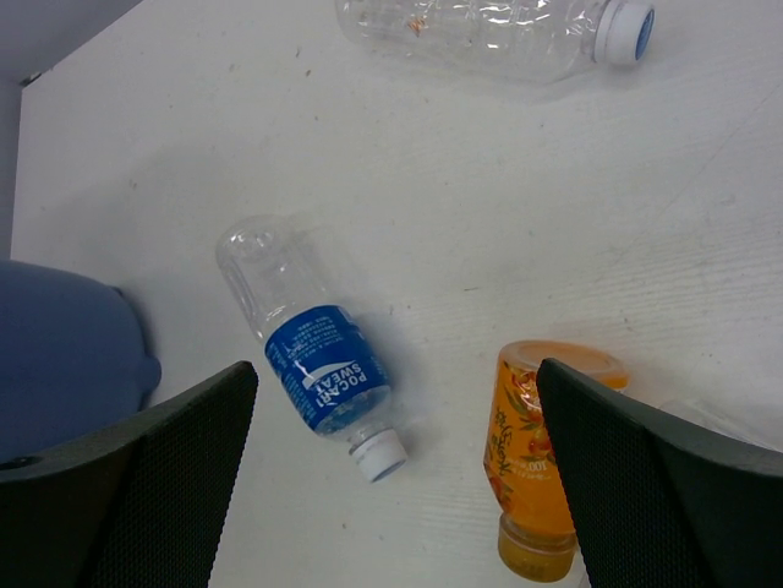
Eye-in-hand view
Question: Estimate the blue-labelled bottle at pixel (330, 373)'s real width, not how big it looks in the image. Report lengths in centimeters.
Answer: 6.1

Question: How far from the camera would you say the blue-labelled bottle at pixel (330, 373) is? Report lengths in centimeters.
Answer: 30.0

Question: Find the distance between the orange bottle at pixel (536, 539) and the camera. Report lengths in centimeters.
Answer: 24.1

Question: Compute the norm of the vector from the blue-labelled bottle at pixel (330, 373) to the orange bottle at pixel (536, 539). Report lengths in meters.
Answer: 0.147

